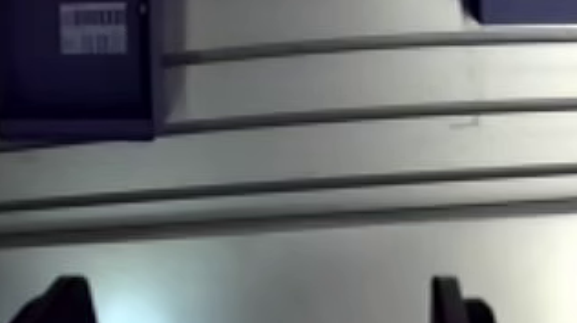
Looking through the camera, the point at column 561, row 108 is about 0.473 m away.
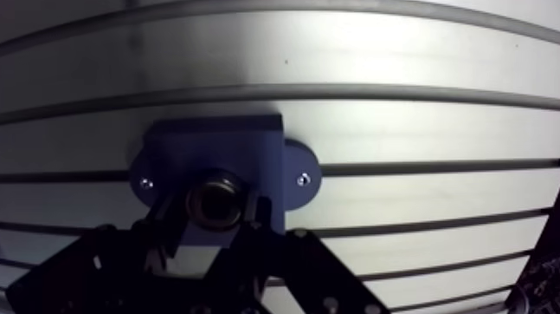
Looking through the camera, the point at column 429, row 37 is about 0.167 m away.
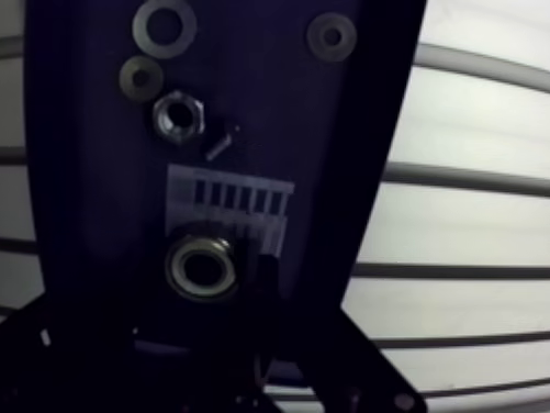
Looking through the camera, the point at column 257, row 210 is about 0.170 m away.
